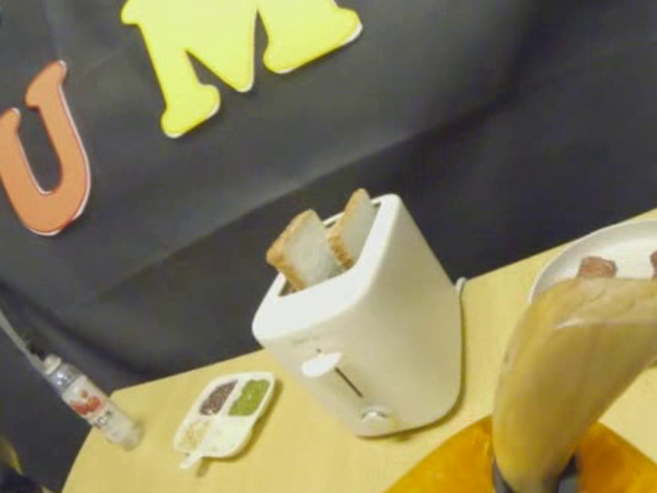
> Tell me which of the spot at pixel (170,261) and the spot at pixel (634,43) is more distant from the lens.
the spot at pixel (170,261)
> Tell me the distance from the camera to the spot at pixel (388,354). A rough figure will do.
0.36m
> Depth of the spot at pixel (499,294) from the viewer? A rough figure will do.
0.50m
